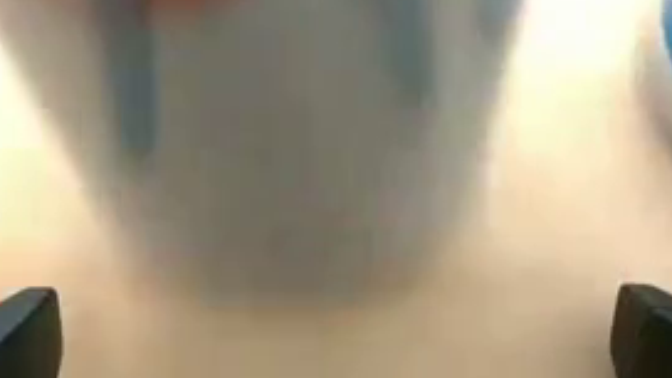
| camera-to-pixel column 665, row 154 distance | 13.5 centimetres |
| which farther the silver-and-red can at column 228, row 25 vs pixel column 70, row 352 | pixel column 70, row 352 |
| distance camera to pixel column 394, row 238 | 11.6 centimetres |
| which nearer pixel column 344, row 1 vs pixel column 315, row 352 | pixel column 344, row 1 |
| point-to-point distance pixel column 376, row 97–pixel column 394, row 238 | 3.3 centimetres |
